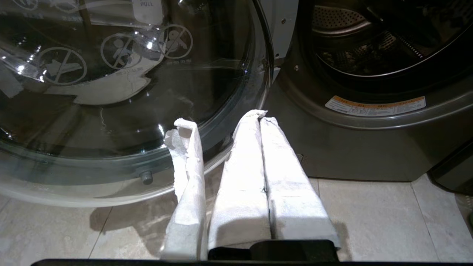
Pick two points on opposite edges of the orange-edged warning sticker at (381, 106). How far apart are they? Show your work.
Physical size ≈ 24.4 cm
Endpoints: (325, 106), (425, 106)
Size in the image = 425 - 325 = 100 px
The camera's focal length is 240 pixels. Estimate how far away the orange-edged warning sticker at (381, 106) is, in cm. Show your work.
Distance = focal length × physical size / size in the image = 240 × 24.4 / 100 = 58.6 cm
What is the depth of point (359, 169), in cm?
77.5
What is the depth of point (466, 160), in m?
0.718
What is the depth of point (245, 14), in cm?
35.2
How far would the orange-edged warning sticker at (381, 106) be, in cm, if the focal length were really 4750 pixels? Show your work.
Distance = focal length × physical size / size in the image = 4750 × 24.4 / 100 = 1159.0 cm
